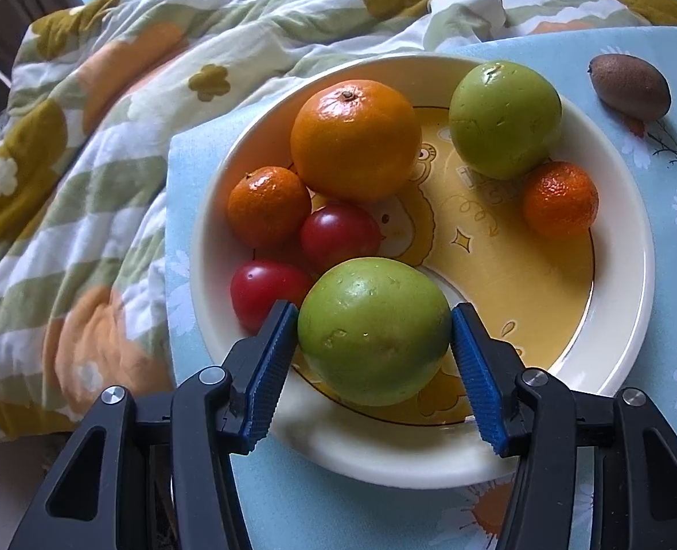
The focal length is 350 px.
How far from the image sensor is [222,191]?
0.495ft

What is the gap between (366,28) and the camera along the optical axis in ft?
1.598

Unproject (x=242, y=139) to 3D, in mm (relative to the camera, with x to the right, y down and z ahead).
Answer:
(-47, -63, 155)

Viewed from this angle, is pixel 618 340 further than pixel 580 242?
No

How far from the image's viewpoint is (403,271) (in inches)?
4.25

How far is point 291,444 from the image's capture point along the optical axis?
0.359 feet

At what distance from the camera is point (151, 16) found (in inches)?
17.83

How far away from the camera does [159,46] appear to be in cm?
49.3

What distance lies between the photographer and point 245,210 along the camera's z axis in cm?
14.1

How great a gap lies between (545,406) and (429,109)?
16.4cm

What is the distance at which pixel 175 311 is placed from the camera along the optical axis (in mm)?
171

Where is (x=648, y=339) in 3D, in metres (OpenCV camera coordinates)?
(0.148, 0.040, 0.122)

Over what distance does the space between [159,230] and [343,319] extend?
1.324 feet

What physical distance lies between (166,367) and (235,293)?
1.035 ft

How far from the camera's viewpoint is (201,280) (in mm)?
136

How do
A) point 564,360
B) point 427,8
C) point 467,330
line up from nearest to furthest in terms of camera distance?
point 467,330 < point 564,360 < point 427,8

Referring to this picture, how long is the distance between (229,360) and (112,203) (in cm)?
46.9

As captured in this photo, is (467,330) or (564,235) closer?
(467,330)

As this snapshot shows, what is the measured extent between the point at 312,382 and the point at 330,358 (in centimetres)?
4.7

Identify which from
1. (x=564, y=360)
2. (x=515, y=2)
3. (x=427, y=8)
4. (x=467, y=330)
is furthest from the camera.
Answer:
(x=515, y=2)

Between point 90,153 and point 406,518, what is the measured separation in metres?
0.583

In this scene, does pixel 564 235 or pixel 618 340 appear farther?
pixel 564 235

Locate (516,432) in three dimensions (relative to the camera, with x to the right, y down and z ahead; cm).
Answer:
(3.7, 3.6, 6.5)
